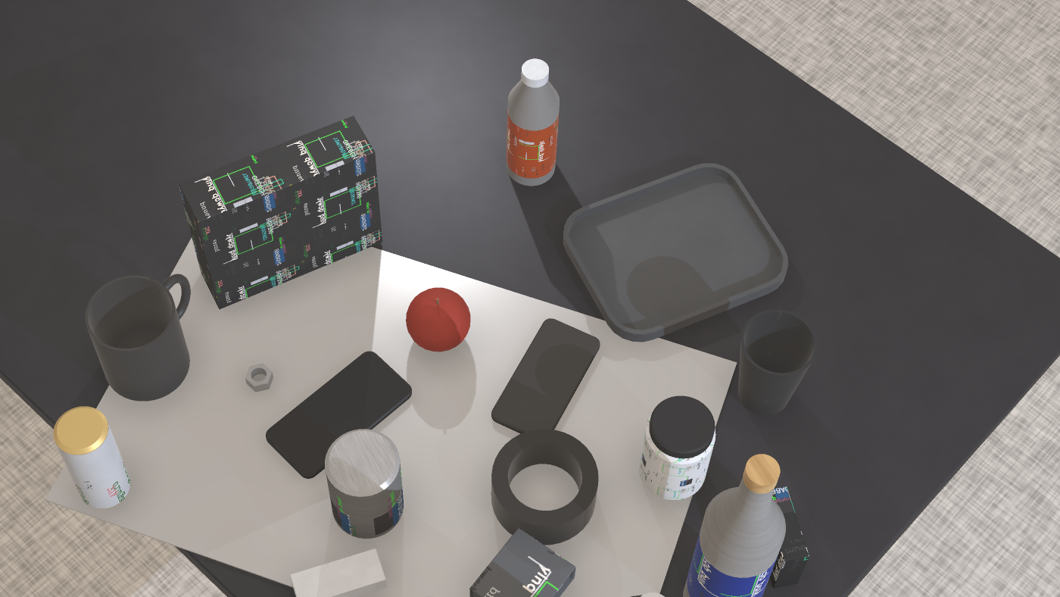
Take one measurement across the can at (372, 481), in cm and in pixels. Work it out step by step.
Physical size: about 7.2 cm
Endpoints: (328, 489), (401, 477)
Apparent size = sqrt((401 - 328)^2 + (489 - 477)^2) = 74 px
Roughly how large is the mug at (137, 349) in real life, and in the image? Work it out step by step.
Physical size: about 13.5 cm
Endpoints: (137, 275), (137, 400)
Apparent size = 400 - 275 = 125 px
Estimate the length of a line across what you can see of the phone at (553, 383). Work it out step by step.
Physical size: about 6.8 cm
Endpoints: (519, 364), (573, 395)
Apparent size = sqrt((573 - 519)^2 + (395 - 364)^2) = 62 px
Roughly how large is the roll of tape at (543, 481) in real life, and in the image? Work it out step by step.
Physical size: about 11.6 cm
Endpoints: (536, 539), (551, 429)
Apparent size = sqrt((551 - 536)^2 + (539 - 429)^2) = 111 px
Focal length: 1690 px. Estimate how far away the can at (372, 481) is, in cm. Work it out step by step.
Depth = focal length * physical size / apparent size = 1690 * 7.2 / 74 = 164.4 cm
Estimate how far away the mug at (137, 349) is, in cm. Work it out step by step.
Depth = focal length * physical size / apparent size = 1690 * 13.5 / 125 = 182.5 cm
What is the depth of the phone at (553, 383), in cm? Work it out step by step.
Depth = focal length * physical size / apparent size = 1690 * 6.8 / 62 = 185.4 cm
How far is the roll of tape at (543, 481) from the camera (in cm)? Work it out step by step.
Depth = focal length * physical size / apparent size = 1690 * 11.6 / 111 = 176.6 cm
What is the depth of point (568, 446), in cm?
175.2
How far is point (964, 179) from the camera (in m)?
2.93
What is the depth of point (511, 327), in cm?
188.1
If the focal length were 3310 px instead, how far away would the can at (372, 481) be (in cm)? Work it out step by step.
Depth = focal length * physical size / apparent size = 3310 * 7.2 / 74 = 322.1 cm
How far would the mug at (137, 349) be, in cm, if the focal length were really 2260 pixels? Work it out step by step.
Depth = focal length * physical size / apparent size = 2260 * 13.5 / 125 = 244.1 cm
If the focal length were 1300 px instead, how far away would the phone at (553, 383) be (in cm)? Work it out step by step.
Depth = focal length * physical size / apparent size = 1300 * 6.8 / 62 = 142.6 cm
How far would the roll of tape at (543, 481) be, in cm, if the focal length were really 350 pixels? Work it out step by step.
Depth = focal length * physical size / apparent size = 350 * 11.6 / 111 = 36.6 cm
